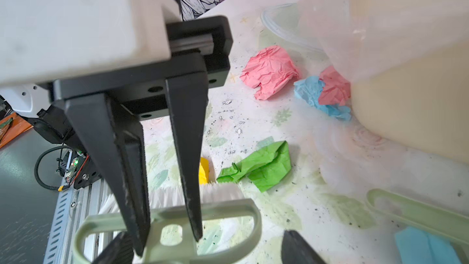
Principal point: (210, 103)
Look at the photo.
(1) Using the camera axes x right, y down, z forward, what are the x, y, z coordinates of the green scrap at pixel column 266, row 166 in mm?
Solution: (79, 60, 290)
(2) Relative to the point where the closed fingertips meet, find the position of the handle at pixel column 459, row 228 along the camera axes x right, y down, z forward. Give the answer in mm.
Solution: (210, 34, 86)
